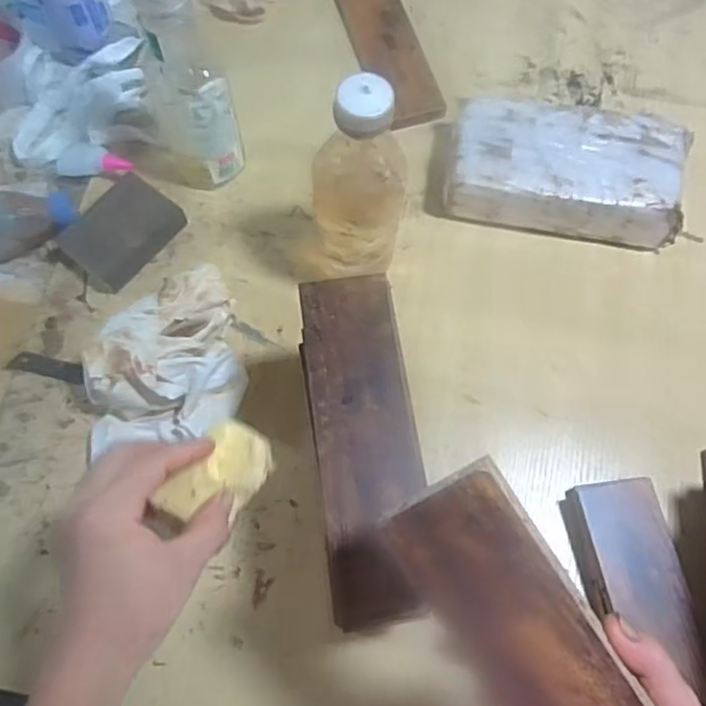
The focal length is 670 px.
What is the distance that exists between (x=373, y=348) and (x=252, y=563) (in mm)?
219

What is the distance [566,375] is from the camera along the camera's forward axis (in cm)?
58.5

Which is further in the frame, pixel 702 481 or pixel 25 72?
pixel 25 72

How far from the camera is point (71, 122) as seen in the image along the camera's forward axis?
28.01 inches

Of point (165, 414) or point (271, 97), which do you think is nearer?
point (165, 414)

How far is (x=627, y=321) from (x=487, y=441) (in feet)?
0.58

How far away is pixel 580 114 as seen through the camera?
61.4cm

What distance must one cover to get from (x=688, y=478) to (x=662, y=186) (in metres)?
0.26

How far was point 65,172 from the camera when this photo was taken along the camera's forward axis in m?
0.68

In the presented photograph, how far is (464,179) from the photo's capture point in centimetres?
60.7

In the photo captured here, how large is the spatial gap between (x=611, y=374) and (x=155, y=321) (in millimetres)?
394

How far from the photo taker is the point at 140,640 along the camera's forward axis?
1.101 ft

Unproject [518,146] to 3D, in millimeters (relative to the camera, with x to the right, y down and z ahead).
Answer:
(148, -184, 609)

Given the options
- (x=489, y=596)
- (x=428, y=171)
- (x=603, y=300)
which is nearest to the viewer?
(x=489, y=596)

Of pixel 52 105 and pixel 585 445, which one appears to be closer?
pixel 585 445

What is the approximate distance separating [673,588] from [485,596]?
0.903 ft

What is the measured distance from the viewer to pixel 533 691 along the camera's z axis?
29.2cm

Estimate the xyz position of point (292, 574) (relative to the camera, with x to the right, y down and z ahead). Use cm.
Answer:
(-4.9, 18.1, 53.3)

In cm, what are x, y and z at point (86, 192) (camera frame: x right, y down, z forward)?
(-26.1, -15.6, 66.4)

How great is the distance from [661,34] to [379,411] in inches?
22.80

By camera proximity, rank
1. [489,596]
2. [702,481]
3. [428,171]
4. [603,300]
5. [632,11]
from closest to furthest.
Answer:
[489,596] < [702,481] < [603,300] < [428,171] < [632,11]

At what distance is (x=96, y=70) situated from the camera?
27.40 inches

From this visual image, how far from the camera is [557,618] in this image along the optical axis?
28.3 centimetres
